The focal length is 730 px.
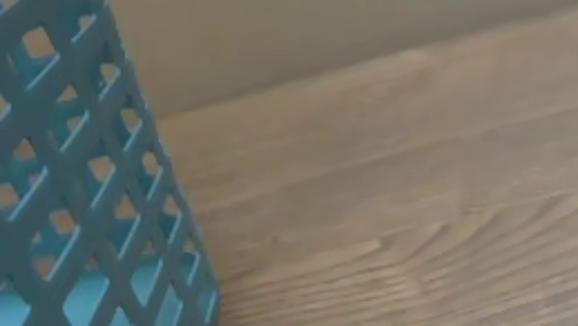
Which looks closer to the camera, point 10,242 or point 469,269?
point 10,242

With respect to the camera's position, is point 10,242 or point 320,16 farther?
point 320,16

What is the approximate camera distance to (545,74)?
19.43 inches

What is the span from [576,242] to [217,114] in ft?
1.240

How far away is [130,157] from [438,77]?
0.331m

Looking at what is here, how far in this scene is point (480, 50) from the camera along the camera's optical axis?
0.567 meters

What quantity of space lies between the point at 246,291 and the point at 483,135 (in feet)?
0.586

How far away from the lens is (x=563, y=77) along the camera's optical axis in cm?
48.1

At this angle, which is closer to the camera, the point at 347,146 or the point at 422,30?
the point at 347,146

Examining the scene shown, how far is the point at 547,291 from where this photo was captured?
1.072 feet

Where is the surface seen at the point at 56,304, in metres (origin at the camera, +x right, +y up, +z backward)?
(-0.066, -0.041, -0.226)

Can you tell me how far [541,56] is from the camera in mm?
519

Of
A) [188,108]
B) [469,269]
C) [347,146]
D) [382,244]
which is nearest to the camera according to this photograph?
[469,269]

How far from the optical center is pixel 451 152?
0.457 meters

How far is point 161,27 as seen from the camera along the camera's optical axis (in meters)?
0.673

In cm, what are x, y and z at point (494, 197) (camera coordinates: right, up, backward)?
(11.7, -2.0, -40.2)

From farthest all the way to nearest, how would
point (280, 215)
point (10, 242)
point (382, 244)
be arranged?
point (280, 215) → point (382, 244) → point (10, 242)

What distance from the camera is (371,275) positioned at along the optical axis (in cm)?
38.8

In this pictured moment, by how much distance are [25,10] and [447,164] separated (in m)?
0.283

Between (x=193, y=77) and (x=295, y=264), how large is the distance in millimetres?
316

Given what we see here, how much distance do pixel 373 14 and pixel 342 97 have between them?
88 millimetres

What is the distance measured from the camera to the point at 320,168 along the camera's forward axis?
505 millimetres

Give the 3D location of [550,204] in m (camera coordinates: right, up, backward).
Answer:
(0.141, -0.023, -0.377)
